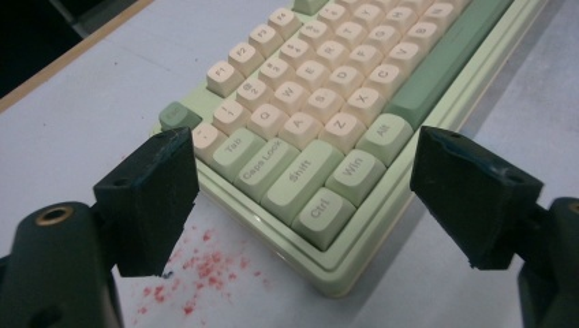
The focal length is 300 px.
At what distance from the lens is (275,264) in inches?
5.60

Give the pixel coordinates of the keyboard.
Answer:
(321, 137)

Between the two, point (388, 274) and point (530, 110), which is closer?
point (388, 274)

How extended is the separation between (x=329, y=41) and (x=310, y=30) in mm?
16

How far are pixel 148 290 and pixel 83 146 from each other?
0.151 metres

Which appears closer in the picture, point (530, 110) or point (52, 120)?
point (530, 110)

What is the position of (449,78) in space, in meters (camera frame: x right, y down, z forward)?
(0.079, -0.043, 0.146)

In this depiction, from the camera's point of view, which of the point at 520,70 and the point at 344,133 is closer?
the point at 344,133

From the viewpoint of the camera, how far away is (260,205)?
0.137 m

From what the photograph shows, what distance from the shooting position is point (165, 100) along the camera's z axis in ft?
0.801

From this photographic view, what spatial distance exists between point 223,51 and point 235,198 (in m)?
0.173

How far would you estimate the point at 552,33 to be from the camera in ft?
0.567

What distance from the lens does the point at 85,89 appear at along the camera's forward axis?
29.3cm

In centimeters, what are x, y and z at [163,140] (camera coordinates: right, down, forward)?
(-4.0, -0.8, 9.2)

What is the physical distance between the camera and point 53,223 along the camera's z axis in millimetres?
66

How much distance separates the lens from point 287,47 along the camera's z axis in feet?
0.582

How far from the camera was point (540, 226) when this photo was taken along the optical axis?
0.068m

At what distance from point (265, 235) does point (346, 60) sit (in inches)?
4.13
